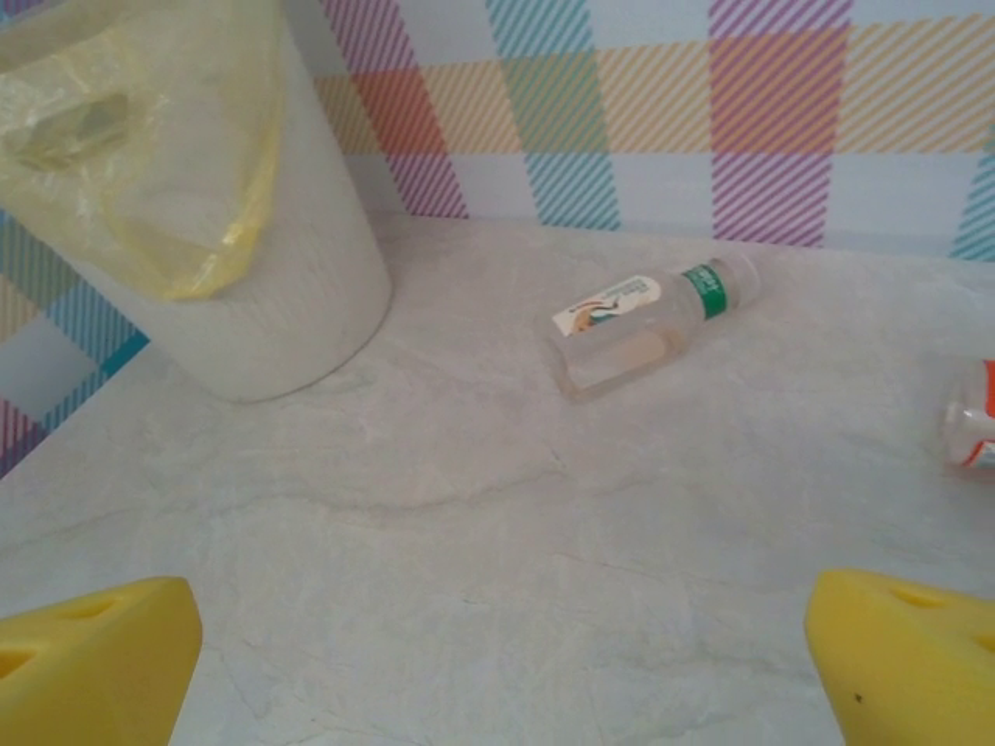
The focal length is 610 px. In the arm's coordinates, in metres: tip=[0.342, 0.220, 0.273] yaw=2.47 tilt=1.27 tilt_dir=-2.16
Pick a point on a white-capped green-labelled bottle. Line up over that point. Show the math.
White-capped green-labelled bottle: at (630, 327)
Spot straight below the gripper: below the image
Gap right in the image ~ 0.045 m
Gap up in the image ~ 0.294 m
Image right, in the arm's axes = (cos(yaw), sin(yaw)) = (cos(2.47), sin(2.47)) = (-0.783, 0.622)
Image up, in the arm's axes = (-sin(yaw), cos(yaw)) = (-0.622, -0.783)
Move = gap right * image right + gap up * image up = 0.045 * (-0.783, 0.622) + 0.294 * (-0.622, -0.783) = (-0.218, -0.202) m
Goal = tip + move = (0.342, 0.220) + (-0.218, -0.202) = (0.124, 0.018) m
Length of the move = sqrt((-0.218)**2 + (-0.202)**2) = 0.297 m
Lined up before the move (within 0.02 m)? 0.297 >= 0.02, so no
